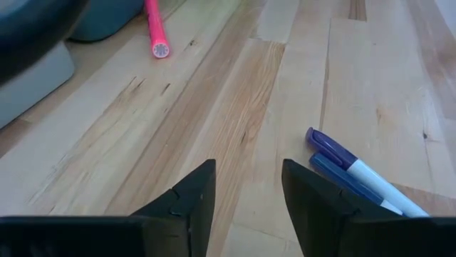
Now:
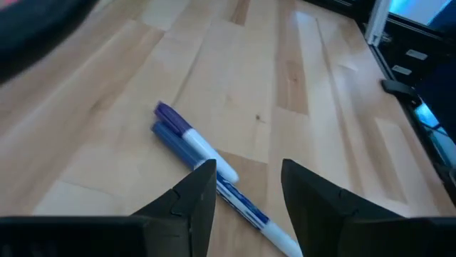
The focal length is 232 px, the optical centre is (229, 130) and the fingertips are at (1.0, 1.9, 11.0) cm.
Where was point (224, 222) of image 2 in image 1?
out of view
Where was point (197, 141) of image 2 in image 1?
[367, 175]
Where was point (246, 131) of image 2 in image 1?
[416, 156]
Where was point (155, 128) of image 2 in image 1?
[313, 161]
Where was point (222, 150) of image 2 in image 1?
[397, 183]
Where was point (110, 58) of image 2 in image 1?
[241, 84]
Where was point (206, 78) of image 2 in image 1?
[346, 92]
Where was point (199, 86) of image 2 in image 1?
[341, 103]
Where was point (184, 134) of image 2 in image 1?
[350, 167]
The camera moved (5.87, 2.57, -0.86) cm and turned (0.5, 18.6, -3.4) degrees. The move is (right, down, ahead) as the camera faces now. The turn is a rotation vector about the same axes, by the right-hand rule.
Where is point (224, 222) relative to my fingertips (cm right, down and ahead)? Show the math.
Match in image 1: out of view, so can't triangulate
Depth by eye ≈ 15.1 cm
Right of the camera = (x - centre x) · depth / focal length = (224 - 229) · 15.1 / 232 = -0.3 cm
Down from the camera = (y - centre y) · depth / focal length = (222 - 130) · 15.1 / 232 = 6.0 cm
From the fingertips = (right, down, depth) - fingertips = (-0.3, 6.0, 15.1) - (1.0, 1.9, 11.0) = (-1.3, 4.1, 4.1) cm
If I closed now, would that point be between the fingertips? no
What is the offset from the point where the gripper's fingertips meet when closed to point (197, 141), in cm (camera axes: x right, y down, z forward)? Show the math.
Match in image 1: (367, 175)
Lens distortion: small
Corrected for the turn = (367, 175) rotated by (-0.5, -18.6, 3.4) degrees = (277, 177)
Disparity in x = 277 - 197 = 80 px
Pixels from centre = 277 - 229 = 48 px
Depth = (focal length · move right - pixels from centre · move ahead) / disparity = (232 · 5.87 - 48 · (-0.86)) / 80 = (1361.84 - (-41.28)) / 80 = 1403.12 / 80 = 17.5 cm
Right of the camera = (x - centre x) · depth / focal length = (197 - 229) · 17.5 / 232 = -2.4 cm
Down from the camera = (y - centre y) · depth / focal length = (141 - 130) · 17.5 / 232 = 0.8 cm
From the fingertips = (right, down, depth) - fingertips = (-2.4, 0.8, 17.5) - (1.0, 1.9, 11.0) = (-3.4, -1.1, 6.5) cm
If I closed now, would that point be between the fingertips? no
